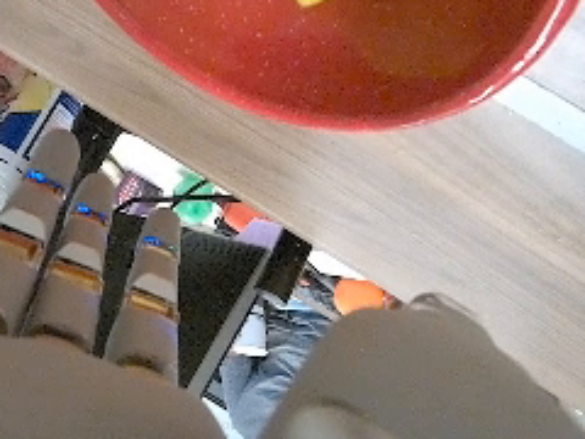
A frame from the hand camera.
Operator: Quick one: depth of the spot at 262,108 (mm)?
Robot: 222 millimeters
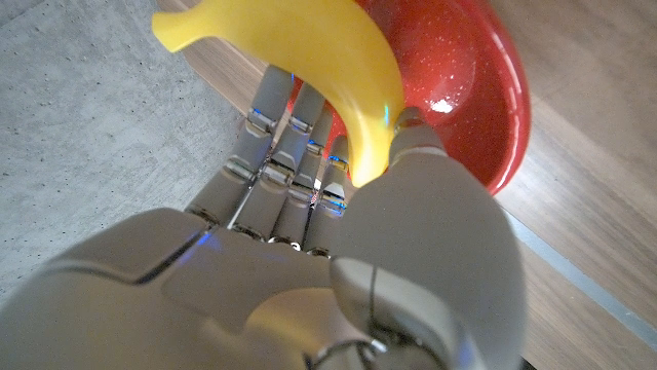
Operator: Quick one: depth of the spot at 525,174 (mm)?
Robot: 159 millimeters
